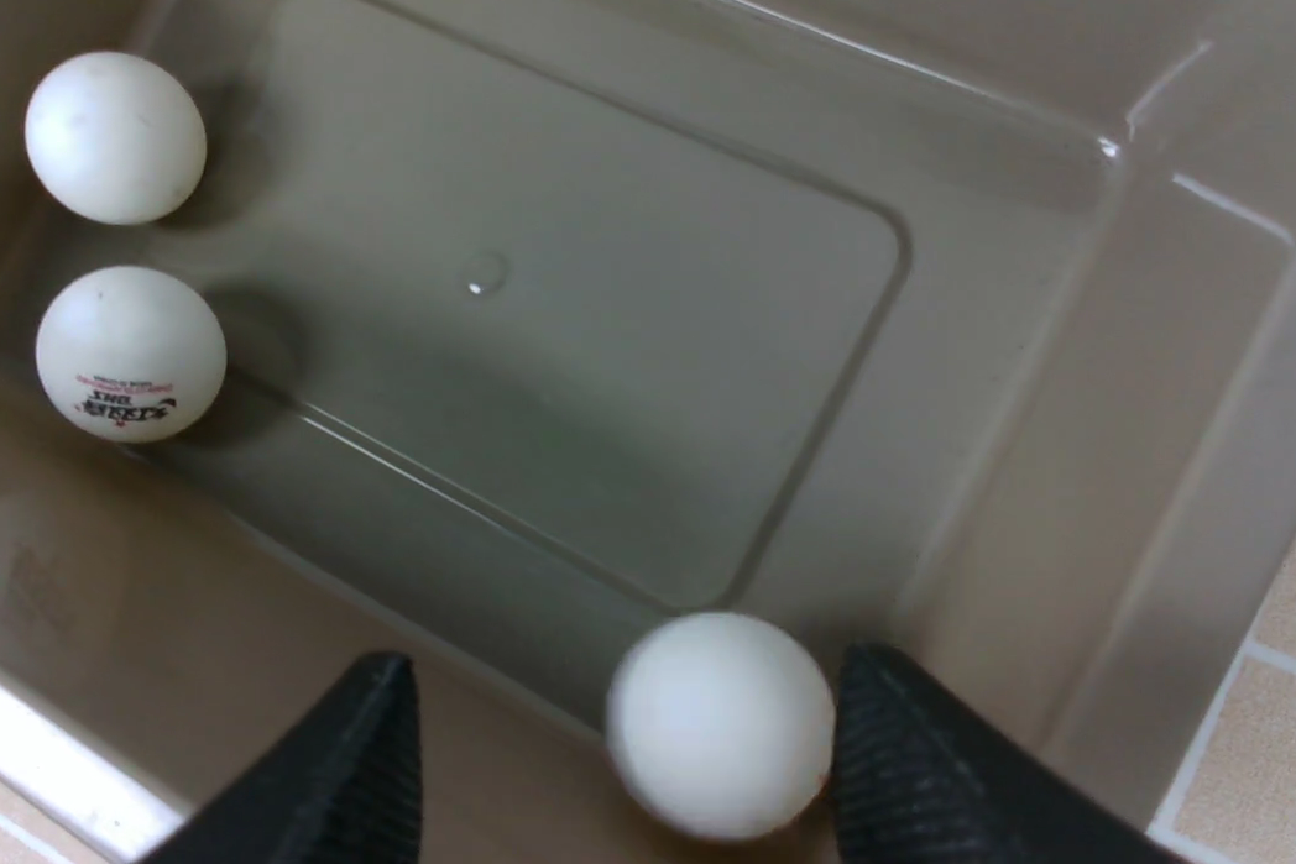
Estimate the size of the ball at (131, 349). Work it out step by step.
Real span ≈ 3.8 cm
Edges: (131, 266), (131, 441)
Apparent span = 441 − 266 = 175 px
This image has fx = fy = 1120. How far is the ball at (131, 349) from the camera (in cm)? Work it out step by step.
Distance = focal length × real span ÷ apparent span = 1120 × 3.8 ÷ 175 = 24.3 cm
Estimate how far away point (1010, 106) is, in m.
0.240
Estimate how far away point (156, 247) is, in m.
0.285
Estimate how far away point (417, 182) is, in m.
0.271
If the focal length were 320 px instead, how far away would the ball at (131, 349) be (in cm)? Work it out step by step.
Distance = focal length × real span ÷ apparent span = 320 × 3.8 ÷ 175 = 6.9 cm
